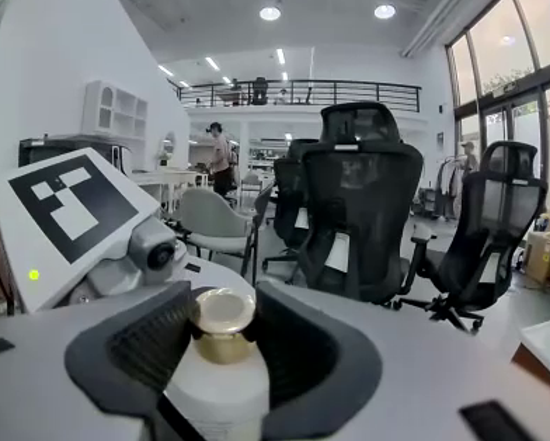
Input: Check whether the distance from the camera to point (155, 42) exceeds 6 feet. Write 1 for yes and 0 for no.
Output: 1
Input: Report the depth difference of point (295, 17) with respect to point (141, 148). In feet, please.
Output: 4.7
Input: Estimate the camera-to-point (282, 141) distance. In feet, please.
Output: 18.8
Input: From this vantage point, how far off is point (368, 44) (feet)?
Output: 15.2
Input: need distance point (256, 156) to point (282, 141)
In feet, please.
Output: 2.9
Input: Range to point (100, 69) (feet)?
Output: 5.3
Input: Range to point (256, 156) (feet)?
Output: 19.4
